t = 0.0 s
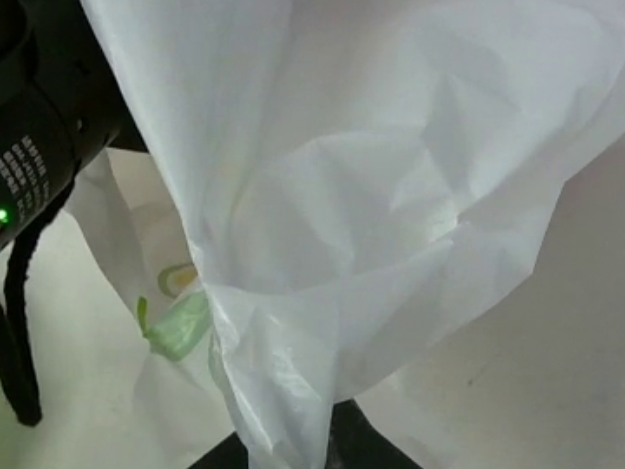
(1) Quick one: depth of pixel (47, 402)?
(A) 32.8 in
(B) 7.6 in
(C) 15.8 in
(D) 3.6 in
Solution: (C)
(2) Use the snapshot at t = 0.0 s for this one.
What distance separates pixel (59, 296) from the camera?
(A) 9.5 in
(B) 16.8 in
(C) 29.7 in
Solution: (B)
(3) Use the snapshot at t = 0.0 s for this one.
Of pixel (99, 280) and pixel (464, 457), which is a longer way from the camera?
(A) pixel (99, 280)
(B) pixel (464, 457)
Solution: (A)
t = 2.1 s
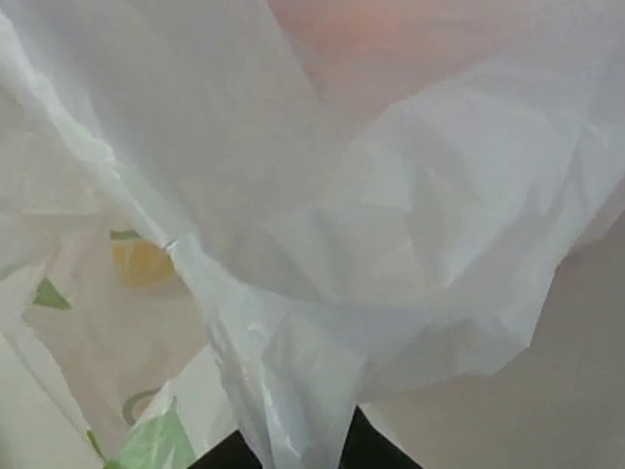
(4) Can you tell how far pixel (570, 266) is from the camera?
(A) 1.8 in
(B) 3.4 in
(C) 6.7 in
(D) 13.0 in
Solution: (D)
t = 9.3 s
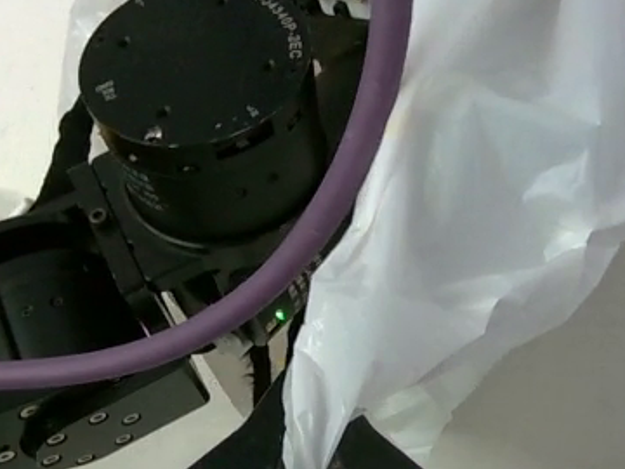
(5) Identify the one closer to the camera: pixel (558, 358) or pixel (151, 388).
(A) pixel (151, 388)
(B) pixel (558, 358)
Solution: (A)
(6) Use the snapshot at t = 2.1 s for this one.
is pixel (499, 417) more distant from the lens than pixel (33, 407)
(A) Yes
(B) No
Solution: (B)
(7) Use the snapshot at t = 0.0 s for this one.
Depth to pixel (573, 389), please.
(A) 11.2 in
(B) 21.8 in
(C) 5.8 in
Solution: (A)
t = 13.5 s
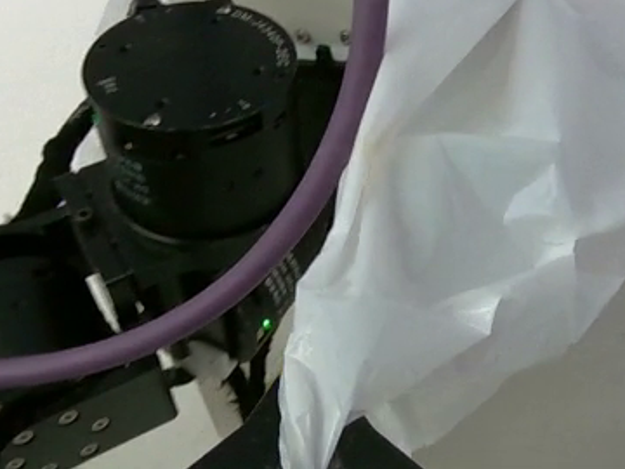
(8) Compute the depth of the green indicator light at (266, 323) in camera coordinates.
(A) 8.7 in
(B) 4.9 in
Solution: (A)
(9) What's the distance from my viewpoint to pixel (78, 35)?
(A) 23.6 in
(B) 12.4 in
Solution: (A)
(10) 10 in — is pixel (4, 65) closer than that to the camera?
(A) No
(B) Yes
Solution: (A)
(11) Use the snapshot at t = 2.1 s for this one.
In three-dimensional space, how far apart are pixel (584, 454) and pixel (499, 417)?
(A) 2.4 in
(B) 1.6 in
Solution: (B)
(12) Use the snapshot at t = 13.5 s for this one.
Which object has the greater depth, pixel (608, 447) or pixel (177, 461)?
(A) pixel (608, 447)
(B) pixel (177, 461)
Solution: (B)
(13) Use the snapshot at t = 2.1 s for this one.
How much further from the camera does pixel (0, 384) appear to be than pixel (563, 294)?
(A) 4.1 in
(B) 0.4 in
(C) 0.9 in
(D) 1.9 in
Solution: (A)
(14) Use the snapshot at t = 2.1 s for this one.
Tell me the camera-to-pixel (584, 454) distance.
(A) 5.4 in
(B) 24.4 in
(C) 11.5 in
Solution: (C)
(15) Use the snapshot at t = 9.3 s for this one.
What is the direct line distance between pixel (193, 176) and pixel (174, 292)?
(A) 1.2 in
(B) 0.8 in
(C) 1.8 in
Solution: (C)
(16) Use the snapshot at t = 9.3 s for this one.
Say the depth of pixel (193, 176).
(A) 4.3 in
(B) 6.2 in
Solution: (B)
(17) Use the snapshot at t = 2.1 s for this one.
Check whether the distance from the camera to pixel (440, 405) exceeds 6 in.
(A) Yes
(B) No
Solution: (A)
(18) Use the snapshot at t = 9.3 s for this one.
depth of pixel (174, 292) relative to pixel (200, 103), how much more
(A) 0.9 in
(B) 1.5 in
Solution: (B)
